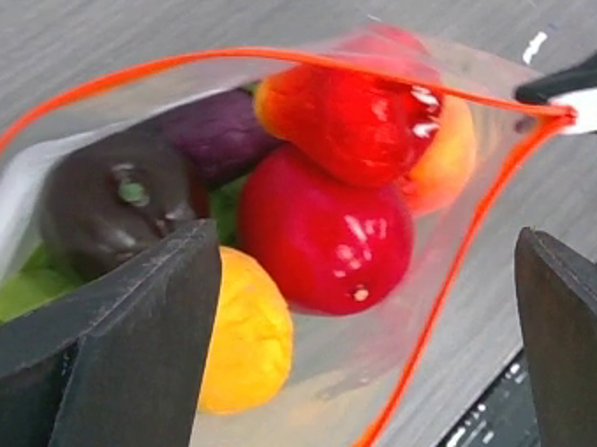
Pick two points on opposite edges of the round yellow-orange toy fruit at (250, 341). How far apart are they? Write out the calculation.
True size: about 5.0 cm
Opposite edges: (241, 410), (261, 269)
Apparent size = sqrt((261 - 241)^2 + (410 - 269)^2) = 142 px
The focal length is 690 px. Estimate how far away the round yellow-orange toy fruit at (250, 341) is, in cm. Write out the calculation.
Distance = focal length * true size / apparent size = 690 * 5.0 / 142 = 24.3 cm
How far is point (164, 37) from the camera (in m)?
0.413
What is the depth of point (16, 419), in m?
0.065
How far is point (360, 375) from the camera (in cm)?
42.2
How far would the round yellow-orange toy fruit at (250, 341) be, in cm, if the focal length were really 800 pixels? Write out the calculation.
Distance = focal length * true size / apparent size = 800 * 5.0 / 142 = 28.2 cm
